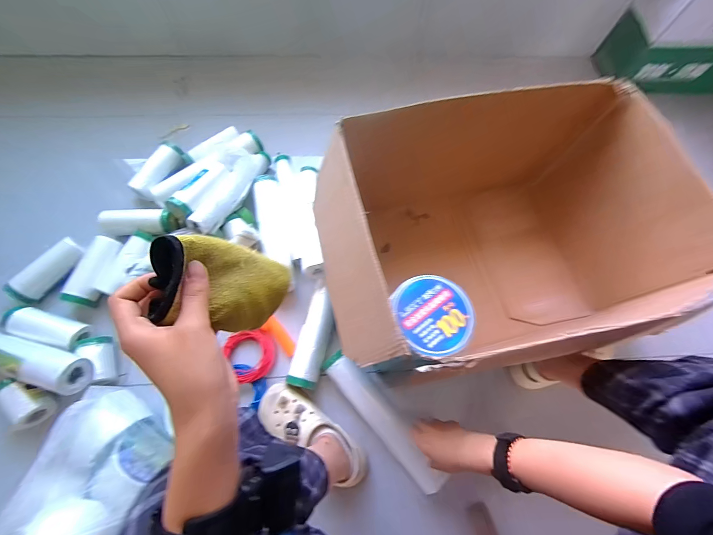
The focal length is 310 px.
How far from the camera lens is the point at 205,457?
201 mm

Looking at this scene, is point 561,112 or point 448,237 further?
point 448,237

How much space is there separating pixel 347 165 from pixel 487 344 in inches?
22.52

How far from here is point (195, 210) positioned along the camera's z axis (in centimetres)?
74.6

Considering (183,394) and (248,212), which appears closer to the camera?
(183,394)

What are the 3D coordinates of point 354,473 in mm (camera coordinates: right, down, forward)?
(-3, 398, 597)

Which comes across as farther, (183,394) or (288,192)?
(288,192)

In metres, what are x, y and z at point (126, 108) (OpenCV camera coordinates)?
(-1.319, -0.910, 1.777)

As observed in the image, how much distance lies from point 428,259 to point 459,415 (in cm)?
39.4

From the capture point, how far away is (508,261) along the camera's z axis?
0.813m

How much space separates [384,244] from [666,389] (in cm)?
58.5

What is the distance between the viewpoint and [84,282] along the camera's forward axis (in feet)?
2.455

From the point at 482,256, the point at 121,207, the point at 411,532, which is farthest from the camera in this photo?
the point at 121,207

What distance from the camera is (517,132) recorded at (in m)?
0.740

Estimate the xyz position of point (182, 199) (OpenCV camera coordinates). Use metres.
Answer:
(-0.416, -0.164, 0.740)

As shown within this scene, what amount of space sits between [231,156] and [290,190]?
0.652ft

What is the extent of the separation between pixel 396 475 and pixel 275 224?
0.641 m

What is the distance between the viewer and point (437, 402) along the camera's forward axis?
735mm

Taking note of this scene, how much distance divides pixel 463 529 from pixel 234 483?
2.049ft

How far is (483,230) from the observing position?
82.9 cm

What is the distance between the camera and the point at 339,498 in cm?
62.5

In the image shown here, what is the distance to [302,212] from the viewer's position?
796mm

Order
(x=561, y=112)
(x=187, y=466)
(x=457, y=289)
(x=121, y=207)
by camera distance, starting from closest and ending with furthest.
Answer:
(x=187, y=466) → (x=457, y=289) → (x=561, y=112) → (x=121, y=207)
